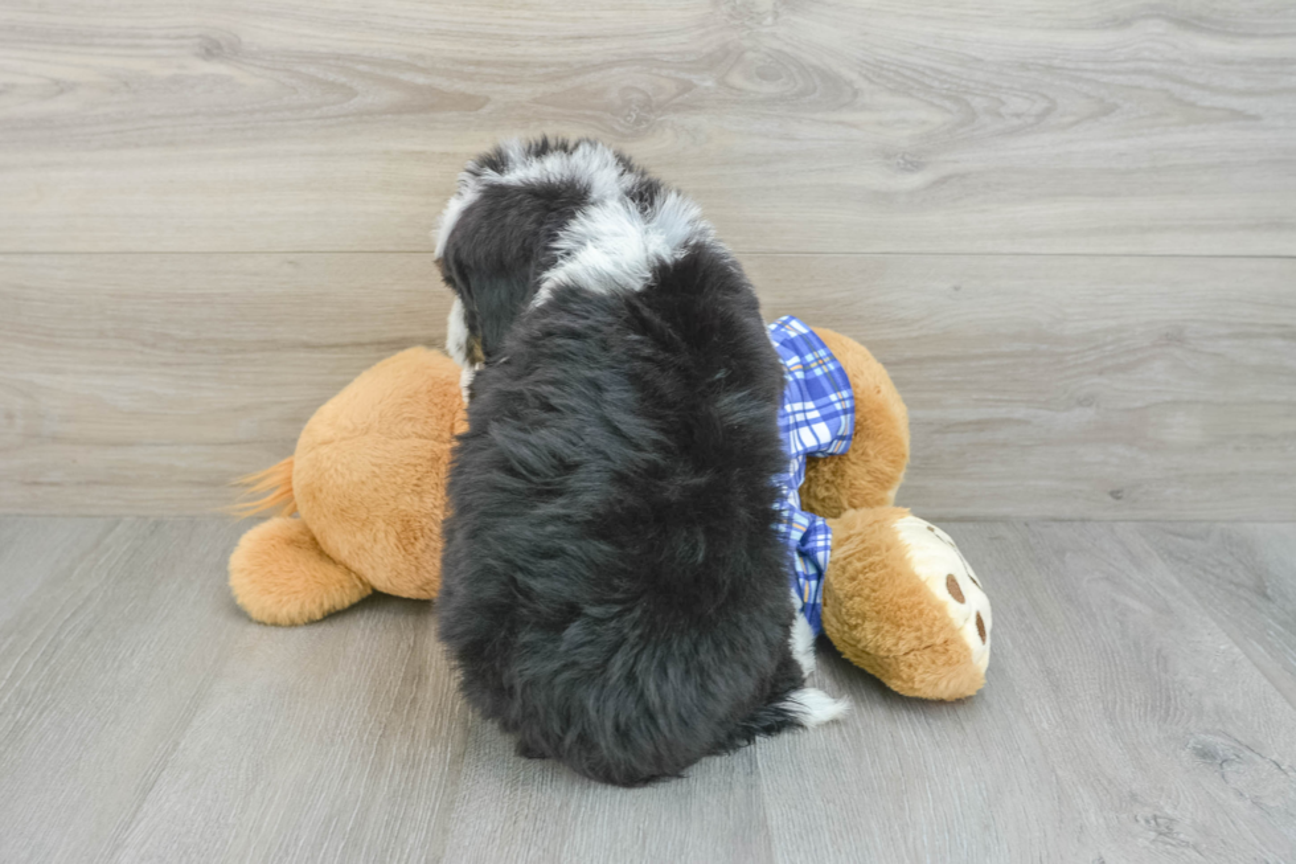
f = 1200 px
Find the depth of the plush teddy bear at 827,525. Depth: 64.3 centimeters.
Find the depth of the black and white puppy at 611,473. Depth: 52.1 centimeters.
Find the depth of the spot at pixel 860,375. Depth: 69.9 centimeters.
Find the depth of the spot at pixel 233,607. Depth: 71.9 centimeters.
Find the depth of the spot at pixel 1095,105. Depth: 73.1 centimeters.
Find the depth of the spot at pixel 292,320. Depth: 77.8 centimeters.
